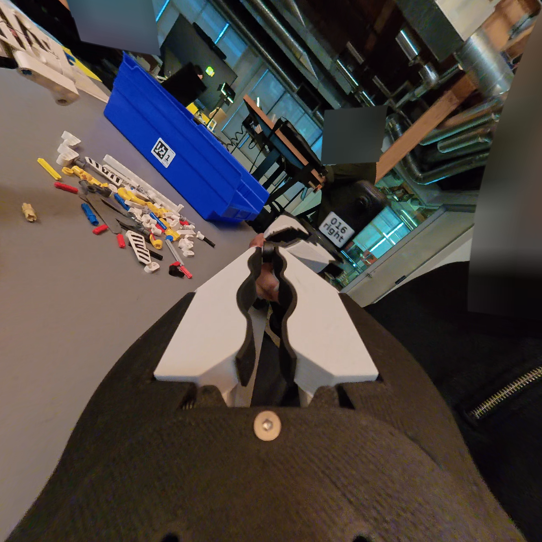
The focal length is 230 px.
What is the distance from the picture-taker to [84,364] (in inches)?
4.58

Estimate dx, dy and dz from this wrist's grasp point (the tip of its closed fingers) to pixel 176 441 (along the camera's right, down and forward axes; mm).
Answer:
(-20, 50, -105)

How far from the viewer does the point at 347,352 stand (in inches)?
2.78

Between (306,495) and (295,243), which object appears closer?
(306,495)

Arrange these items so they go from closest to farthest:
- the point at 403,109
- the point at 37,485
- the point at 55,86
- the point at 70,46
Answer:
the point at 37,485 → the point at 55,86 → the point at 70,46 → the point at 403,109

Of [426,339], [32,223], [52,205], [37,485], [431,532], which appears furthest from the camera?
[426,339]

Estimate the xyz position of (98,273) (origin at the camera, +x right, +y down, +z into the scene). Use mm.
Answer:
(-122, 2, 162)

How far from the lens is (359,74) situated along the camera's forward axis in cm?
371.8

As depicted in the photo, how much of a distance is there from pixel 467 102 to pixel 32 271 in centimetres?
385.7

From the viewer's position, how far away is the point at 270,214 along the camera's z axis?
1937 millimetres

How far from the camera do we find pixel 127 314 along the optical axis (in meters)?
0.155

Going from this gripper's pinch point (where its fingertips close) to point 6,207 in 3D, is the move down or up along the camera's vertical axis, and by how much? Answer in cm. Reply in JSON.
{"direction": "up", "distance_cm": 2.7}

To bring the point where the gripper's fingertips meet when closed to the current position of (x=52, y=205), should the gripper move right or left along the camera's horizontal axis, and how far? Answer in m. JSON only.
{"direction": "left", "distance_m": 0.168}

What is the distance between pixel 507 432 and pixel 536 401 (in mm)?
32

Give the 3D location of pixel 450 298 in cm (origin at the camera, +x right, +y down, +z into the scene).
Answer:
(21.3, 3.3, 26.9)

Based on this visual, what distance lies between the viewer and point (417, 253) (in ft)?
10.642

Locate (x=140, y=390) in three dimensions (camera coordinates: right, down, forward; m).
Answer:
(-0.035, 0.032, 0.060)

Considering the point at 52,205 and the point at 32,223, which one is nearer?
the point at 32,223

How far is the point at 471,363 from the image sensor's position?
0.212 metres

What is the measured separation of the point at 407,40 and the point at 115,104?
3.019 metres

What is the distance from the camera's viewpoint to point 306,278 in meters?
0.104

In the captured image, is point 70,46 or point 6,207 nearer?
point 6,207

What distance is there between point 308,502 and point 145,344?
0.195ft

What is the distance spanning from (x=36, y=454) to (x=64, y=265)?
105 mm

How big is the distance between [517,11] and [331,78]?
288.5 centimetres

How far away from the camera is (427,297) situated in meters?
0.292

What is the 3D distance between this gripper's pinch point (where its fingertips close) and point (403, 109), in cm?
451.1
